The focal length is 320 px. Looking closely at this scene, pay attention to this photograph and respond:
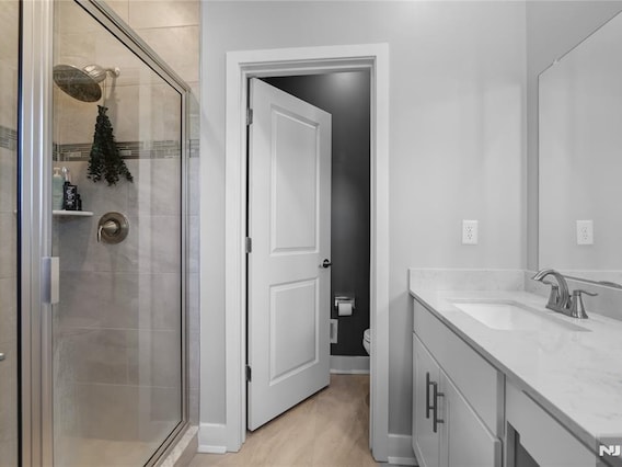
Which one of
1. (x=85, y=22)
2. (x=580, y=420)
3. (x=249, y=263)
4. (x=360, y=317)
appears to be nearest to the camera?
(x=580, y=420)

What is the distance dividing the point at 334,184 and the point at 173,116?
142 cm

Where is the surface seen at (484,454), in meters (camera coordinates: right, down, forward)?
(0.42, 0.54, 0.79)

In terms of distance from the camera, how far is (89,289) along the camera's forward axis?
127 centimetres

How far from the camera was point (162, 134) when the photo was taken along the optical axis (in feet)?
5.32

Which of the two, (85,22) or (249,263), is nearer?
(85,22)

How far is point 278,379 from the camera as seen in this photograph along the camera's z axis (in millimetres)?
1987

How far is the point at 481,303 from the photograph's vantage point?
1.40 metres

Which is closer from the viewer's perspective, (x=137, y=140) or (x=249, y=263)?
(x=137, y=140)

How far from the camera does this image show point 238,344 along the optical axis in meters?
1.73

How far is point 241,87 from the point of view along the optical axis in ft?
5.77

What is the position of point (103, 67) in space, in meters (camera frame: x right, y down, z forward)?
(-0.82, -0.66, 1.30)

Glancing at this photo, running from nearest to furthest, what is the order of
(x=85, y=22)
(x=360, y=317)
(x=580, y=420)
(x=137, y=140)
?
(x=580, y=420) < (x=85, y=22) < (x=137, y=140) < (x=360, y=317)

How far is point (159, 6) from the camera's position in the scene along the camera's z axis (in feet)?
5.71

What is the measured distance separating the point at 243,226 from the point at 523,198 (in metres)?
1.44

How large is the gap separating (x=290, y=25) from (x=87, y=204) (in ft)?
4.34

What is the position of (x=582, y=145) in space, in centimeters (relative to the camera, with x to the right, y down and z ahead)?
(105, -34, 125)

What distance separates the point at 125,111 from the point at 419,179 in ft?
4.62

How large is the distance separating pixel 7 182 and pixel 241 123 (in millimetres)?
1057

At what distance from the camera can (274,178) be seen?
1974 mm

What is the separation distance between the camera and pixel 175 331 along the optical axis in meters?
1.69

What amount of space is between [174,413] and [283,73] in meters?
1.88
